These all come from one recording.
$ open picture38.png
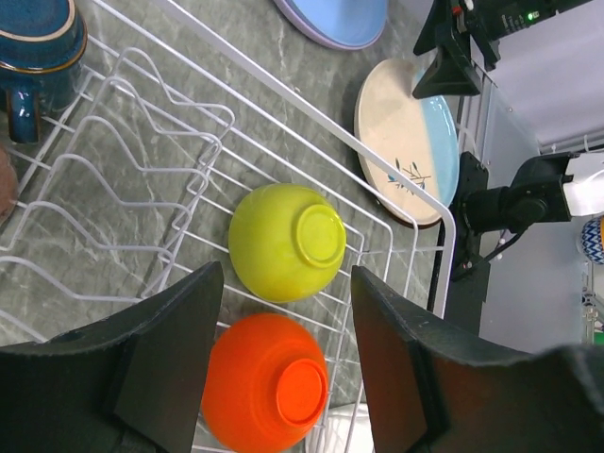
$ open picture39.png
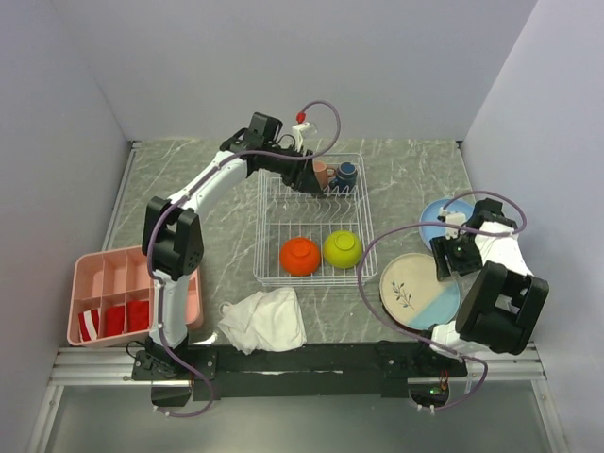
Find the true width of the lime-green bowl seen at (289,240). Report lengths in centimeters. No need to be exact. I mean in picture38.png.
roughly 10 cm
